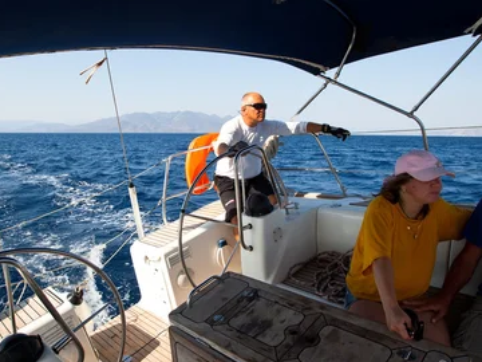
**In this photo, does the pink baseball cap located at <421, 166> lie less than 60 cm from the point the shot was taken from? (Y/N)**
N.

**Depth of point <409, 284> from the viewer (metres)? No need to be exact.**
1.58 m.

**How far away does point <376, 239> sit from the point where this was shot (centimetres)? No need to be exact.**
148 cm.

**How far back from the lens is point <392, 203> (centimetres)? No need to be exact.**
154 cm.

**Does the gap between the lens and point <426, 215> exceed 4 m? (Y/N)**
N.

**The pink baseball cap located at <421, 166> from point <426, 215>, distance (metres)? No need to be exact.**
0.23 m.

